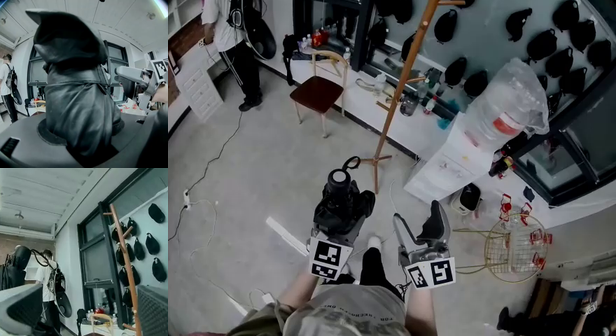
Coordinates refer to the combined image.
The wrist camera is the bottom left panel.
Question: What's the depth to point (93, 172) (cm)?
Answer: The depth is 140.9 centimeters.

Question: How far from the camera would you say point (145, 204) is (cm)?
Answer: It's 110.2 centimeters away.

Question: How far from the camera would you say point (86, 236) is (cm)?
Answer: It's about 250.2 centimeters away.

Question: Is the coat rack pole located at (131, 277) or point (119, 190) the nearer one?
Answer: The coat rack pole located at (131, 277) is nearer.

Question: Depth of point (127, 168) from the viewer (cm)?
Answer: Depth: 110.9 centimeters.

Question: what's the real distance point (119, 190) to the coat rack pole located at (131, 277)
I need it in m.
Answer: About 1.538 meters, straight-line.

